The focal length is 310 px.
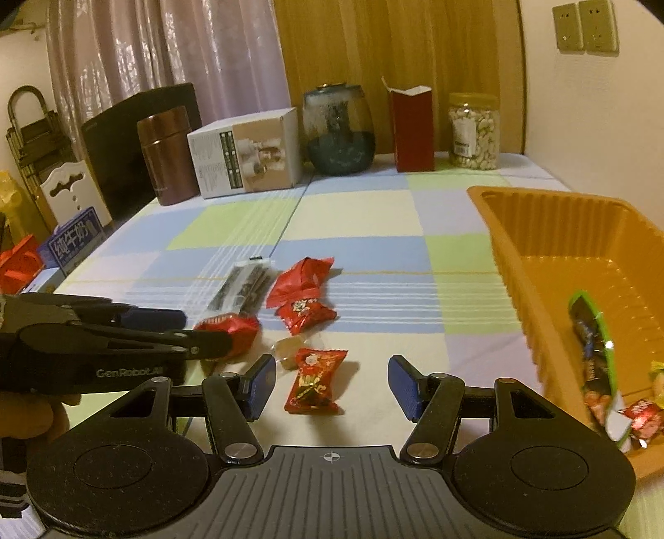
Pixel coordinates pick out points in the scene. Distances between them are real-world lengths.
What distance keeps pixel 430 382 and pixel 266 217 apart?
1.278 ft

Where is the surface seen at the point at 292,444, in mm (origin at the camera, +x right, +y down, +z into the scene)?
(-23, 93, 166)

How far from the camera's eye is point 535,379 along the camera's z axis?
169 millimetres

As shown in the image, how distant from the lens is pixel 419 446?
5.9cm

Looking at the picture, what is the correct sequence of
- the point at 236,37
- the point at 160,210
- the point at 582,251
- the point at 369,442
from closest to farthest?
the point at 369,442 → the point at 582,251 → the point at 160,210 → the point at 236,37

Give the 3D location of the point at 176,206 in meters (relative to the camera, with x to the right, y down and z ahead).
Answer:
(-0.307, -0.159, 0.550)

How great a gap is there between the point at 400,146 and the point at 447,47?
267 millimetres

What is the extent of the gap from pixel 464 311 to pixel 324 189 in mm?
341

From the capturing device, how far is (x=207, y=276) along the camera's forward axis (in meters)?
0.335

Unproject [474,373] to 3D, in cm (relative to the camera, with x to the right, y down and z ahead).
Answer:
(9.5, 5.7, 18.5)

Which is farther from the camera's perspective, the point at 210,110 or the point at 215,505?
the point at 210,110

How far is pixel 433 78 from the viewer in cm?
49.7

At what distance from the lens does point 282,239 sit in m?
0.379

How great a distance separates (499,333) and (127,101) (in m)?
0.989

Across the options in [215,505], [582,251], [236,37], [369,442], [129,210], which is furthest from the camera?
[236,37]

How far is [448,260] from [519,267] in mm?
127

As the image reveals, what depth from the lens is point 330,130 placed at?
48.3cm

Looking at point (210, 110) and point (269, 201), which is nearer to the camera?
point (269, 201)

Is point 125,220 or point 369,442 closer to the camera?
point 369,442

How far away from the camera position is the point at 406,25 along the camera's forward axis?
43.3 centimetres

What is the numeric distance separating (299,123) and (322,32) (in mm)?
211

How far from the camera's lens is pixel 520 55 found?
0.420 m

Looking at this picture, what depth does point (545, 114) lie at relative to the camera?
16.83 inches
